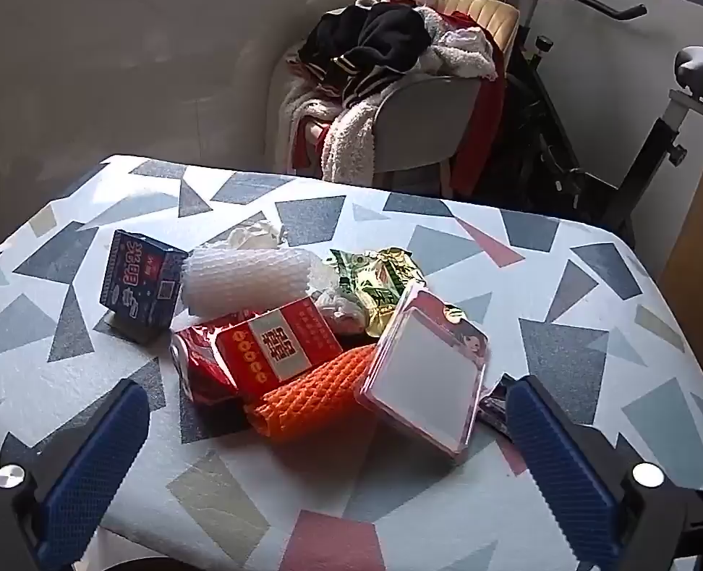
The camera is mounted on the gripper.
Operator: Taking depth into account, what's the distance between point (278, 3) and point (44, 162) (inches)?
Robot: 35.2 inches
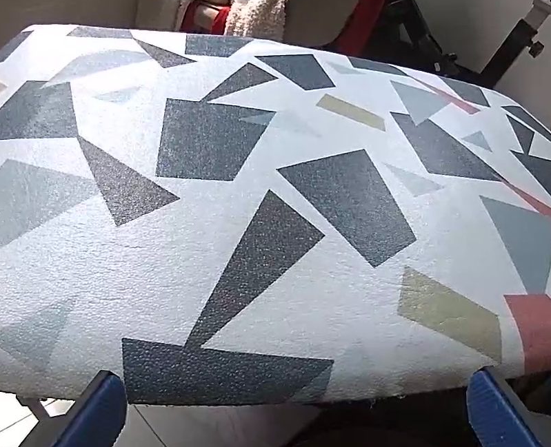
Operator: Taking depth into account, what's the distance between point (389, 242) and point (246, 334) (inches)?
Robot: 5.7 inches
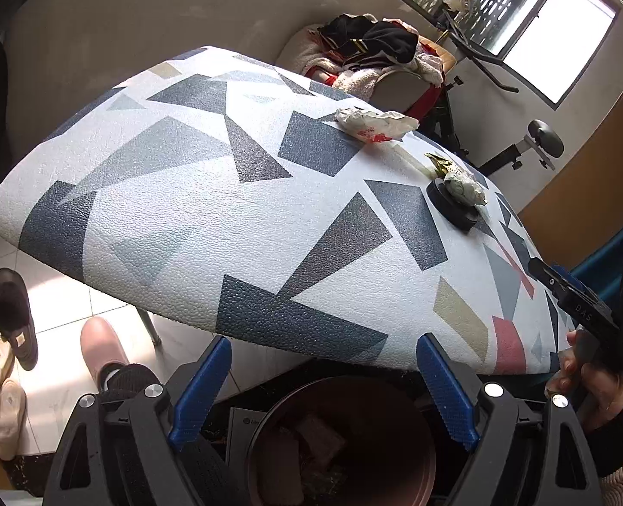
Operator: Taking depth into account, what's the distance between point (161, 133) and point (287, 479) (inches)?
Robot: 19.0 inches
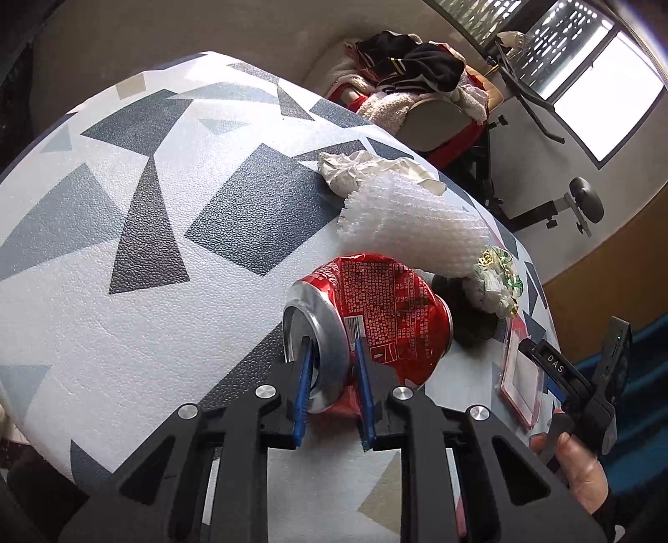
Operator: Taking depth into account, what's the distance between point (169, 281) and point (371, 430) (inches)?
Robot: 5.3 inches
